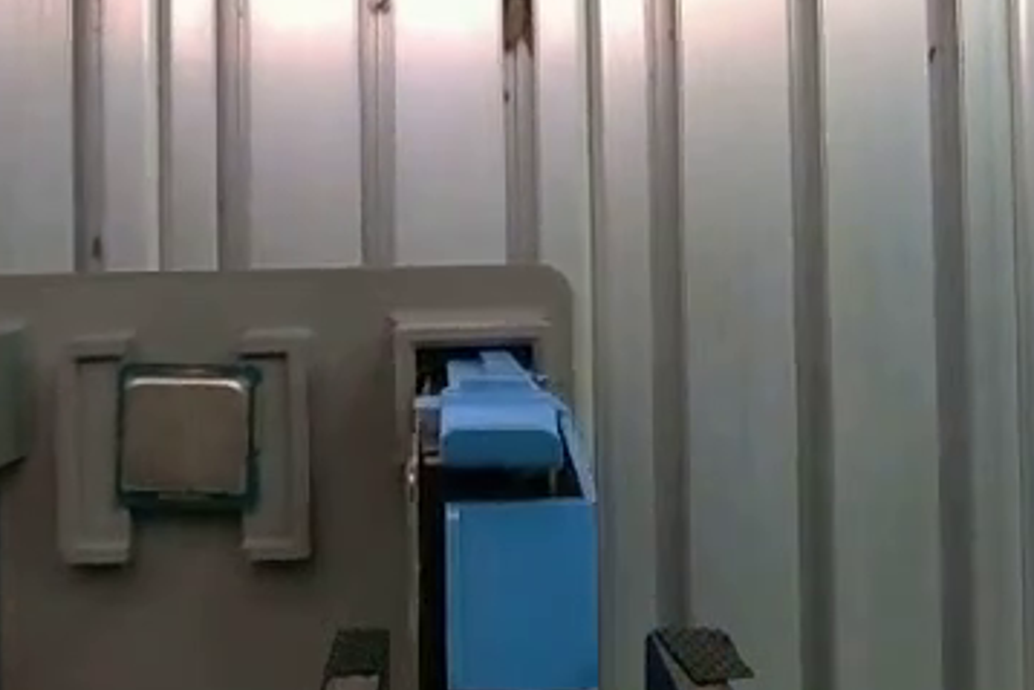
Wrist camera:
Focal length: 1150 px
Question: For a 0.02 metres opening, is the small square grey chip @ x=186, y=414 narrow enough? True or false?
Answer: false

